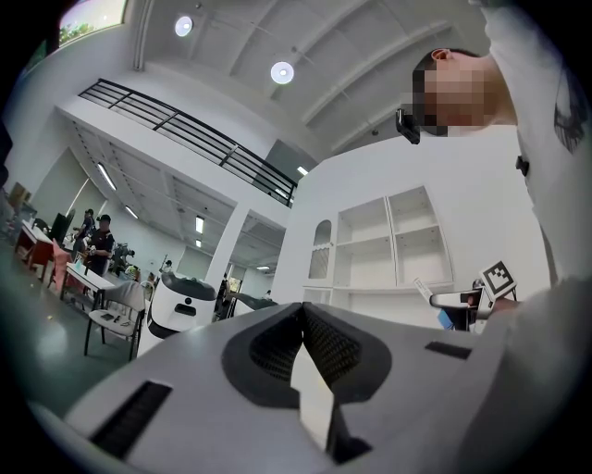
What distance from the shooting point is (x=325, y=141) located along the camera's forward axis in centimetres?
415.3

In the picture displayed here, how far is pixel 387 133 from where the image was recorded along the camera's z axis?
9.691 feet

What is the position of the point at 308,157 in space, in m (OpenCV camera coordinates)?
(0.262, -2.228, 3.731)

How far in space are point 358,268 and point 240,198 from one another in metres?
1.937

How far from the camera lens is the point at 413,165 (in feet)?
3.403

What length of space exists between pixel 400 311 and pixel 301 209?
2.008m

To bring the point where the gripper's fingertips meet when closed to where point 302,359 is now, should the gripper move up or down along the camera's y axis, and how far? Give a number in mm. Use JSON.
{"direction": "down", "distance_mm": 758}

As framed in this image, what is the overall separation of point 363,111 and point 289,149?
2.463 meters

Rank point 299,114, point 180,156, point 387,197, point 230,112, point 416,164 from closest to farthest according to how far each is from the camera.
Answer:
point 387,197 → point 416,164 → point 180,156 → point 230,112 → point 299,114

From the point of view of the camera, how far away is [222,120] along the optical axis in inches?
93.70

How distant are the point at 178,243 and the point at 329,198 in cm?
608.7

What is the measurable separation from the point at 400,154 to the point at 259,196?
2.102 meters

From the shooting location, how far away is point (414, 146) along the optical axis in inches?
41.98

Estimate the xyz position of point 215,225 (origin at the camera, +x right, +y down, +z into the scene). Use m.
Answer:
(-2.143, -0.245, 3.243)

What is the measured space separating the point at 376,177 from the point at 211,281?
235.4cm

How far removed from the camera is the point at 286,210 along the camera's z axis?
2.592 meters

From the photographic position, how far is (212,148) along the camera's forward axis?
83.61 inches

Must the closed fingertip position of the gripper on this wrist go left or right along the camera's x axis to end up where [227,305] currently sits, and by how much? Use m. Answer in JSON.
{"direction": "left", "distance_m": 0.810}

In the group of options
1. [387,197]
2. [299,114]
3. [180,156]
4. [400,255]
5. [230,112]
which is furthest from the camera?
[299,114]

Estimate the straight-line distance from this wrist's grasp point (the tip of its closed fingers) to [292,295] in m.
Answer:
1.687

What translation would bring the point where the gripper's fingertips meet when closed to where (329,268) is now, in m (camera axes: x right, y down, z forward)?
(0.208, 0.188, 0.858)

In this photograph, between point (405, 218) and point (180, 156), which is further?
point (180, 156)

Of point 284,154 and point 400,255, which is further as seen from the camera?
point 284,154

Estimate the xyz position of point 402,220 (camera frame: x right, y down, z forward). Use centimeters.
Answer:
(80.5, -11.1, 94.4)

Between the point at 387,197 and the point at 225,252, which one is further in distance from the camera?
the point at 225,252

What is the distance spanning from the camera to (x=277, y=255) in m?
4.559

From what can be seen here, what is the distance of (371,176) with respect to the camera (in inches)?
55.68
